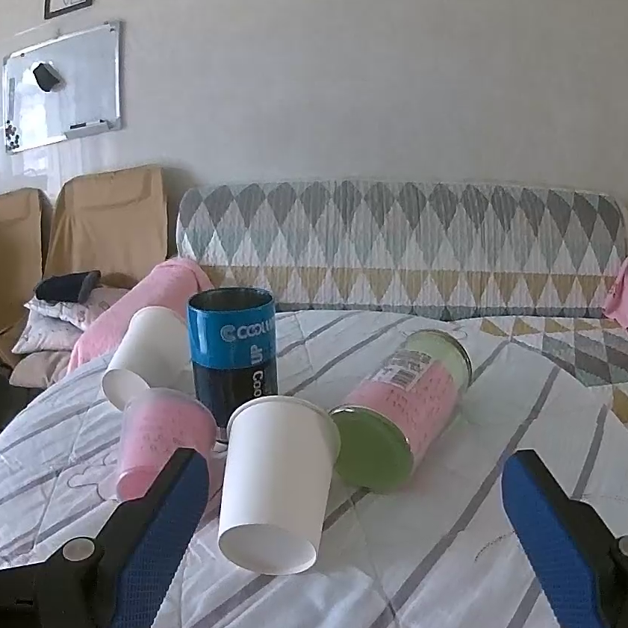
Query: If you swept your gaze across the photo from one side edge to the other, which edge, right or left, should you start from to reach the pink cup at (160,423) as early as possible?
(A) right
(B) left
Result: B
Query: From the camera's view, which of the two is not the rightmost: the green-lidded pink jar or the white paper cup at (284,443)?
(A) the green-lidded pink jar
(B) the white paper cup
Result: B
